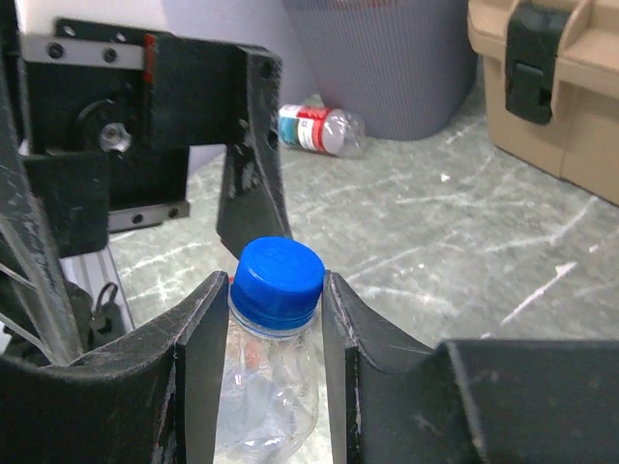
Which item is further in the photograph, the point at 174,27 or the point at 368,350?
the point at 174,27

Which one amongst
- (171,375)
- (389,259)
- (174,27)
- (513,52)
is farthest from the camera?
(174,27)

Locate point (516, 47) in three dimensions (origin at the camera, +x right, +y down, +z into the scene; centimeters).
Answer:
(18.5, -16.4, 37.7)

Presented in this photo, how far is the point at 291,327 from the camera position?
0.137 meters

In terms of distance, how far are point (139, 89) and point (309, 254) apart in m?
0.113

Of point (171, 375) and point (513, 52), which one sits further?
point (513, 52)

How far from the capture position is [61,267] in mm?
137

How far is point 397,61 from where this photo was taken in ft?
1.646

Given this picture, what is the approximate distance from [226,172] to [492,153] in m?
0.432

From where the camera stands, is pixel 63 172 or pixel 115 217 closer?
pixel 63 172

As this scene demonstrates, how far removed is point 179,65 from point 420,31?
37.5 centimetres

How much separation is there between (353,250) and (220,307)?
399mm

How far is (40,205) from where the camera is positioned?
0.136 metres

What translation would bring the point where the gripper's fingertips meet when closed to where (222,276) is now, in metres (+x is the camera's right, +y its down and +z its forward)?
(-0.017, -0.003, -0.012)

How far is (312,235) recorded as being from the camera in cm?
54.4

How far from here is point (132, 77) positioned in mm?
182

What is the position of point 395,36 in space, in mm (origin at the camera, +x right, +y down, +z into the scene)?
(96, -221, 475)

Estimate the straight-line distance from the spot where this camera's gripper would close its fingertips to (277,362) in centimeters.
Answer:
2.8

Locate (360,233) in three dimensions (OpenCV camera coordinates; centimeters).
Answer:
(6.2, 0.2, 52.2)

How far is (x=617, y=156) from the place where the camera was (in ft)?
1.294

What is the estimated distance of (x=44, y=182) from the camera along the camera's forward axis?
16.6cm

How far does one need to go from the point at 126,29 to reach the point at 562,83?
358mm

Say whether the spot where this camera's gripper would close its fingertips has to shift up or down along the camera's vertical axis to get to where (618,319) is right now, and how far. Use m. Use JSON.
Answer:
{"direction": "down", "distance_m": 0.059}

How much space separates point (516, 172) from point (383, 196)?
0.525ft

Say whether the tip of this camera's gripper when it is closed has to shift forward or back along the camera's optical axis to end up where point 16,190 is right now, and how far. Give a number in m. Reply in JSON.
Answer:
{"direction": "back", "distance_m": 0.018}

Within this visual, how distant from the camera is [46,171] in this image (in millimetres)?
165

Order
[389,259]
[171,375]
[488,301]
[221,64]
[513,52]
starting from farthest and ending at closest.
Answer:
[389,259], [488,301], [513,52], [221,64], [171,375]
